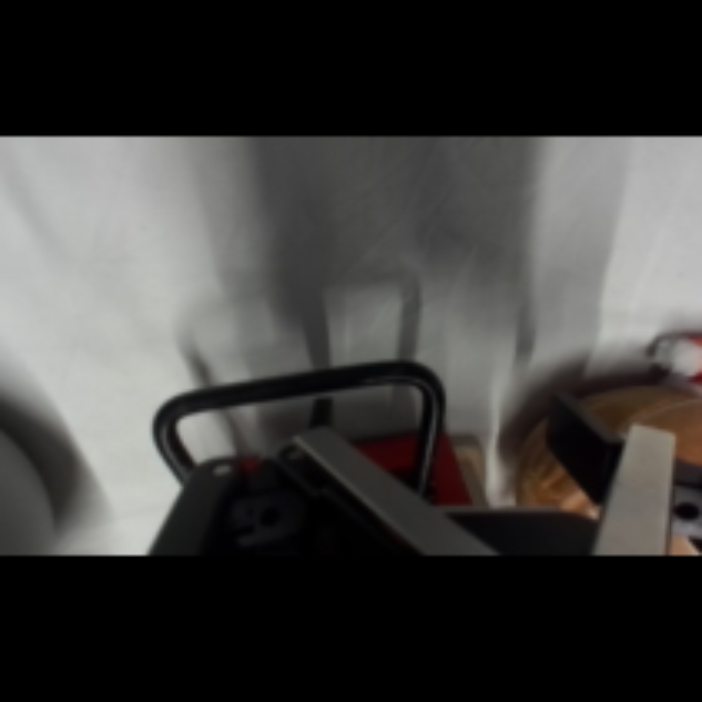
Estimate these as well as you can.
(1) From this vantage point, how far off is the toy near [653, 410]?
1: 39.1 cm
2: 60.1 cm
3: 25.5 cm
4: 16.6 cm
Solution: 4: 16.6 cm
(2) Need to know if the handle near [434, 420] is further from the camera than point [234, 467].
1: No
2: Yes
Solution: 2: Yes
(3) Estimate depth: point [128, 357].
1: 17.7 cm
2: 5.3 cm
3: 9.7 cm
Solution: 1: 17.7 cm
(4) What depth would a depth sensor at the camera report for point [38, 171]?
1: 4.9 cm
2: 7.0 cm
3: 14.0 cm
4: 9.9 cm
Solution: 3: 14.0 cm
